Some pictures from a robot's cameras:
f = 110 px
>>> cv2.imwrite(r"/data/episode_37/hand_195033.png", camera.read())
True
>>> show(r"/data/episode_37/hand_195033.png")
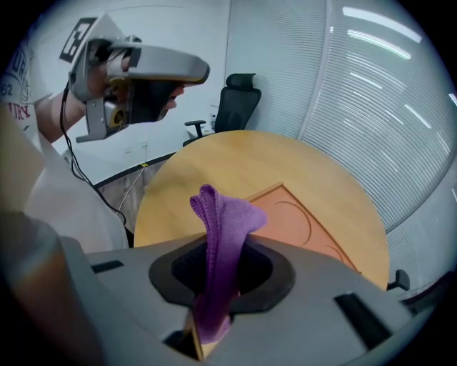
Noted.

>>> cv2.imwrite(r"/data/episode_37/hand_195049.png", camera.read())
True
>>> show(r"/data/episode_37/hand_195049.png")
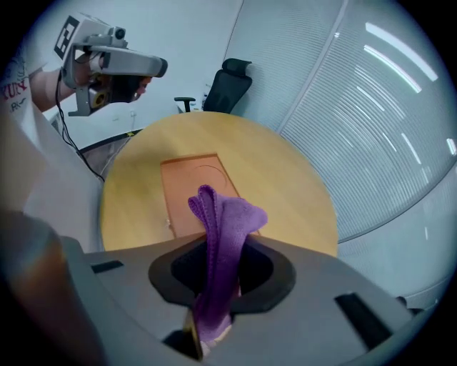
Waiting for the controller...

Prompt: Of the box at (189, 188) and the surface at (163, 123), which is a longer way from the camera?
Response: the surface at (163, 123)

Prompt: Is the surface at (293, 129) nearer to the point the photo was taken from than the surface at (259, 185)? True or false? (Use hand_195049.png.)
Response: false

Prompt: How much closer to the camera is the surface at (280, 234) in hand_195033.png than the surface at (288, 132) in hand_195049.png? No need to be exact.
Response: 642 millimeters

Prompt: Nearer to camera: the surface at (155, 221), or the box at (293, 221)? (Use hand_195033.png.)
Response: the box at (293, 221)

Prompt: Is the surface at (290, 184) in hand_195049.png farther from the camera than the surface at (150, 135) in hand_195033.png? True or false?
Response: false

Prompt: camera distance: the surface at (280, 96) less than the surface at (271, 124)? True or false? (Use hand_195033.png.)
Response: true

